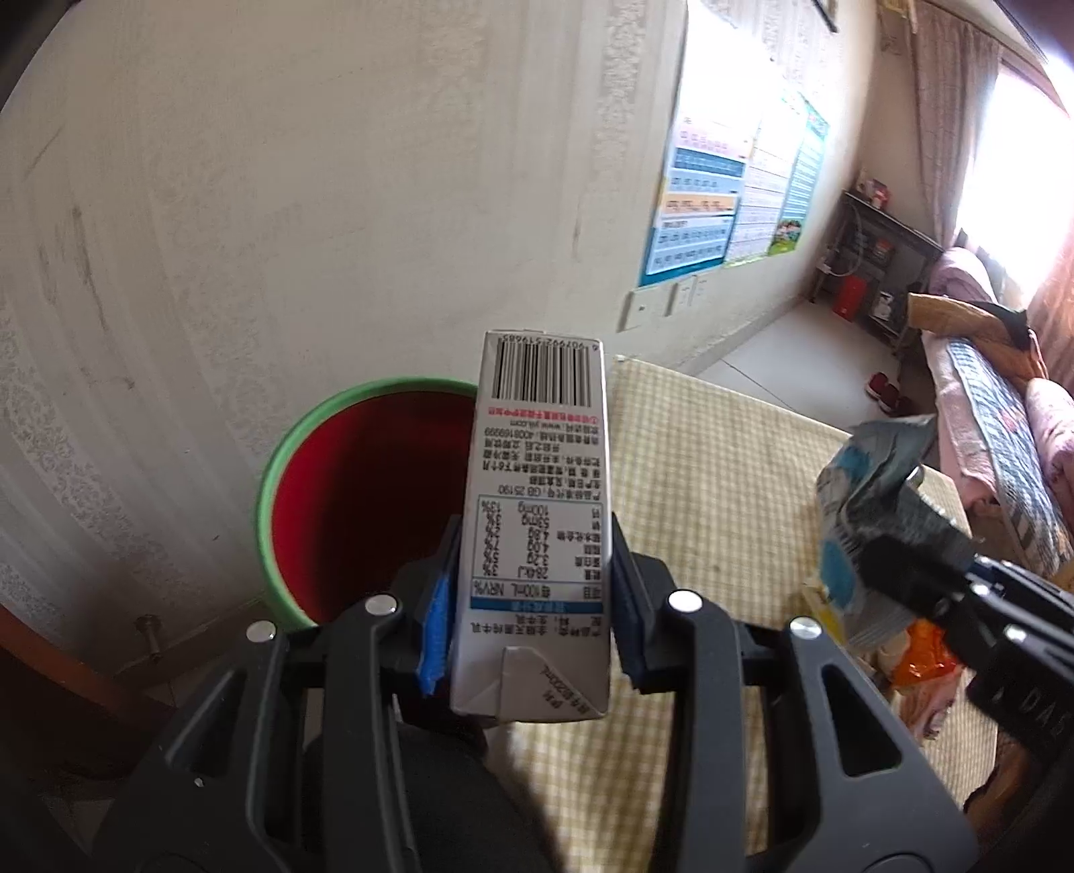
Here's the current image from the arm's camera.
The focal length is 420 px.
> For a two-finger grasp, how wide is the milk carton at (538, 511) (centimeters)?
Maybe 3.6 centimeters.
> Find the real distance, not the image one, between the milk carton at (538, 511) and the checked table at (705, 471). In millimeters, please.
288 millimeters
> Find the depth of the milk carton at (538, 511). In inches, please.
4.0 inches, roughly.
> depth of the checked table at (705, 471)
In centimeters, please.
It's 34.4 centimeters away.
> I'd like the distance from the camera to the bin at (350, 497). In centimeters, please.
The depth is 36.6 centimeters.
